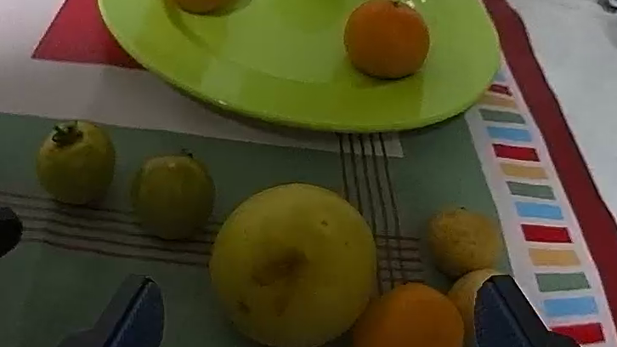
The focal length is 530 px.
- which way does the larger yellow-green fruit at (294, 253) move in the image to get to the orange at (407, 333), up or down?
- down
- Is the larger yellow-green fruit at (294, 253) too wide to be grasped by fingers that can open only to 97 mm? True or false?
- false
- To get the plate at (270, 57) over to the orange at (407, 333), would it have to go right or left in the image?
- right
